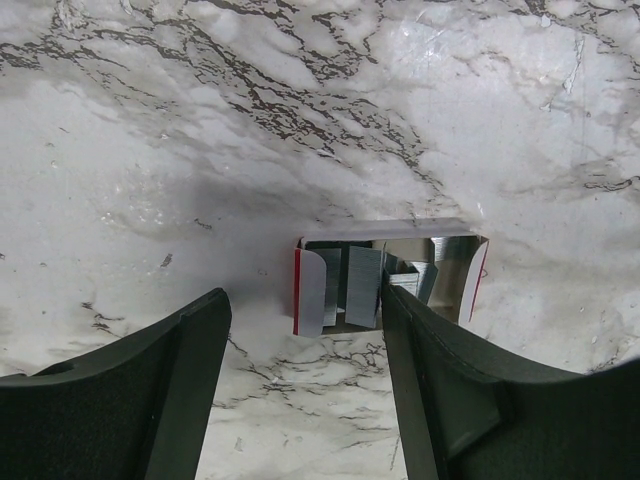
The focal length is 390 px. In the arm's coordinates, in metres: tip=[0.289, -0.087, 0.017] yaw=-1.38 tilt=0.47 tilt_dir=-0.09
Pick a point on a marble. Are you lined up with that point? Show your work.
Marble: pixel (181, 135)
Going straight down, the gripper lands at: (304, 293)
Error right in the image ≈ -0.038 m
Error up in the image ≈ 0.059 m
Image right, in the arm's axes = (cos(yaw), sin(yaw)) = (cos(-1.38), sin(-1.38)) = (0.190, -0.982)
Image up, in the arm's axes = (-sin(yaw), cos(yaw)) = (0.982, 0.190)
Move = error right * image right + error up * image up = -0.038 * (0.190, -0.982) + 0.059 * (0.982, 0.190) = (0.051, 0.049) m
New position = tip + move = (0.289, -0.087) + (0.051, 0.049) = (0.340, -0.038) m
Distance to move = sqrt(0.051^2 + 0.049^2) = 0.071 m
Lined up (within 0.02 m)? 0.071 >= 0.02, so no
